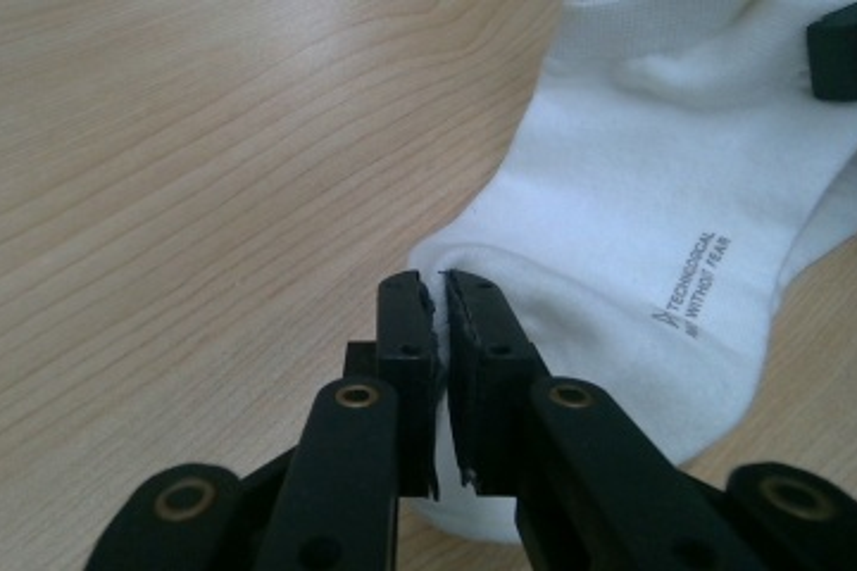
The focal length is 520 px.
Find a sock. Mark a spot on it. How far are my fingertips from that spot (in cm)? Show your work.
Where the fingertips would meet: pixel (425, 320), depth ≈ 11.4 cm
Sock: pixel (634, 220), depth ≈ 14.8 cm
Forward = object depth - fingertip depth = 14.8 - 11.4 = 3.4 cm
Right of the fingertips ≈ 6.3 cm
Down from the fingertips ≈ -2.6 cm
Distance = sqrt(forward^2 + right^2 + down^2) = sqrt(3.4^2 + 6.3^2 + (-2.6)^2) = 7.6 cm
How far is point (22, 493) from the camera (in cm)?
12.0
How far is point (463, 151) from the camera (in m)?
0.17
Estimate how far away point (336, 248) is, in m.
0.15
